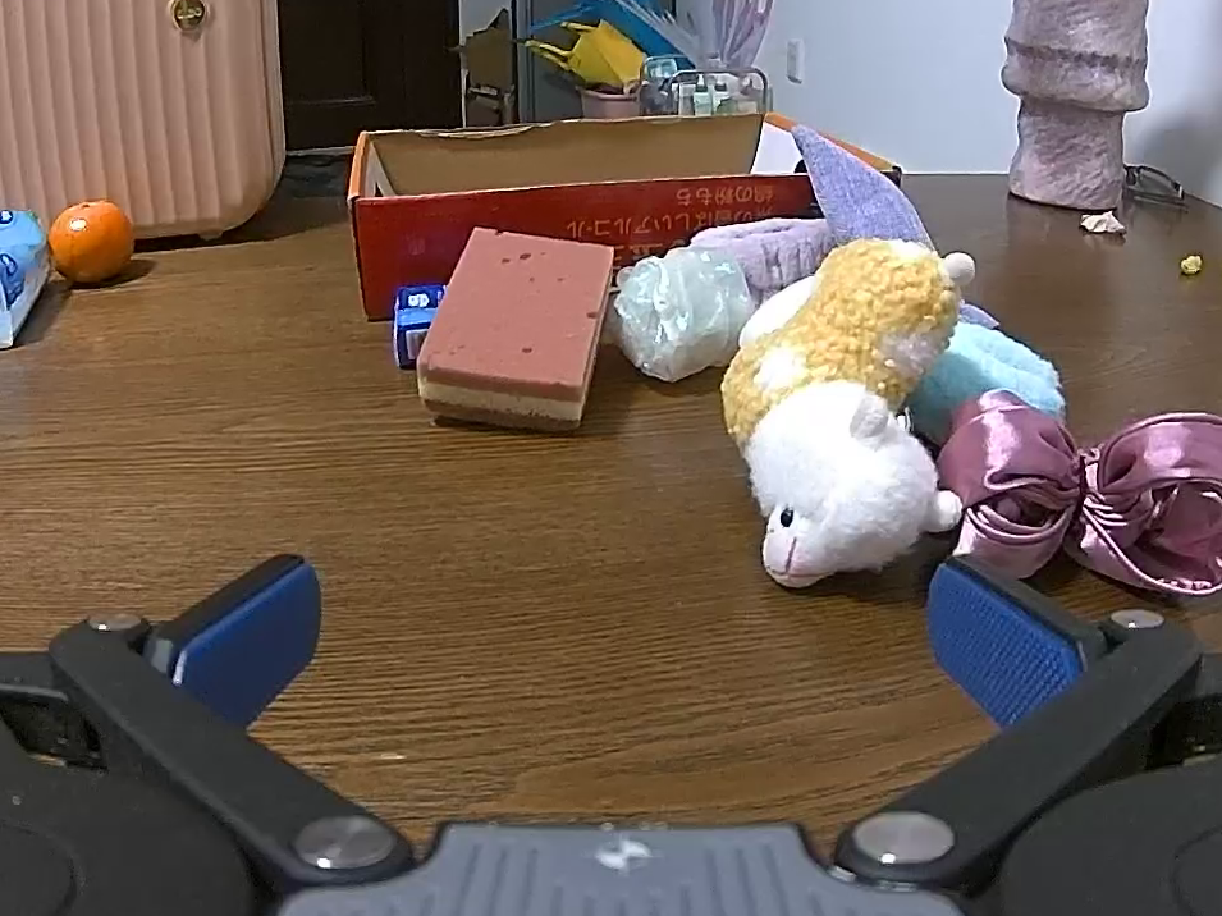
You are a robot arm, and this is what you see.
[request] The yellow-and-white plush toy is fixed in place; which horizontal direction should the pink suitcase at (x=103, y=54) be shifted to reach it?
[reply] Right
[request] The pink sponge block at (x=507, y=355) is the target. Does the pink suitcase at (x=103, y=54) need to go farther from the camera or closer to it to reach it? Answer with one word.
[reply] Closer
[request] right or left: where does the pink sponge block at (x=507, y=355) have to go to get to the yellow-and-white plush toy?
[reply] Right
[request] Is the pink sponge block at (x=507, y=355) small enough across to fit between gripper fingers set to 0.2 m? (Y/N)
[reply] Y
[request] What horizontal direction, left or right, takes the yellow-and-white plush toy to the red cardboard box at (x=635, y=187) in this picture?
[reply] Left
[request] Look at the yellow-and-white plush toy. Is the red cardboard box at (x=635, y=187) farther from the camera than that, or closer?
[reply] Farther
